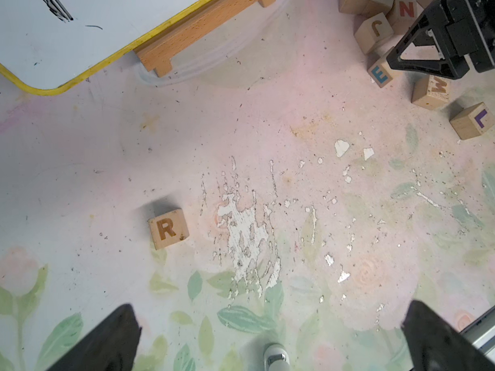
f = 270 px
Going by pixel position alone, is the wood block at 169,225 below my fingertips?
No.
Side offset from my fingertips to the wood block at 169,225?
Probably 0.101 metres left.
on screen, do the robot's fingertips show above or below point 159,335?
The robot's fingertips appear above point 159,335 in the camera image.
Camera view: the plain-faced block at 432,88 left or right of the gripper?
Easy: right.
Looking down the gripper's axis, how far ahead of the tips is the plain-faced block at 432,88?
0.266 metres ahead.
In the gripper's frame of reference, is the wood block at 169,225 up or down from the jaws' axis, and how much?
Move the gripper 0.099 metres down.
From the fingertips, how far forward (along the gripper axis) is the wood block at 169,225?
That'd be 0.151 metres.
